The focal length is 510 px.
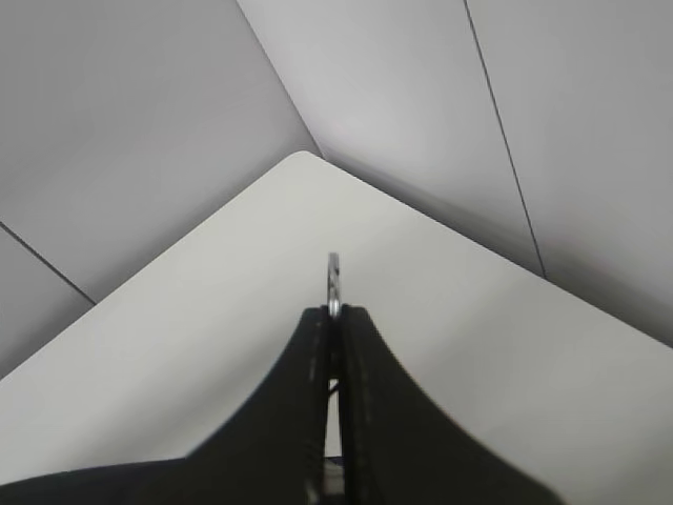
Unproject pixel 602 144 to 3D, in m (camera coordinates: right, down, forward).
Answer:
(0.154, -0.052, 0.306)

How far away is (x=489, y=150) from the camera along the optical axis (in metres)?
0.406

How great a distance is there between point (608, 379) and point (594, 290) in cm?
11.1

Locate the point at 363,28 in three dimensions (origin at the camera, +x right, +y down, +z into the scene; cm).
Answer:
(2.0, -17.3, 43.9)

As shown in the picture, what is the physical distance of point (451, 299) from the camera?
1.398ft

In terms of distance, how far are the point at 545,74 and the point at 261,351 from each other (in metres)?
0.340

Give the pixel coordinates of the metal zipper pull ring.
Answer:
[333, 276]

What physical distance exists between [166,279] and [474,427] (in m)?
0.468

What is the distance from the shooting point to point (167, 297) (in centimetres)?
64.7

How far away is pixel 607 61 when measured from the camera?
0.869ft

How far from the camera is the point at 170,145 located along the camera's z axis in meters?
0.684

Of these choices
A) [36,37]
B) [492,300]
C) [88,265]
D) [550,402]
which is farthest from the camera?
[88,265]

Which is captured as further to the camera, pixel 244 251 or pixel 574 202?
pixel 244 251

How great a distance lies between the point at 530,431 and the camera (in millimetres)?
323

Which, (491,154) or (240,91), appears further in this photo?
(240,91)

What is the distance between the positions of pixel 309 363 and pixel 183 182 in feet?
2.170

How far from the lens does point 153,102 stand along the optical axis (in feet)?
2.137

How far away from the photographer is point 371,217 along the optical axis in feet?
1.828
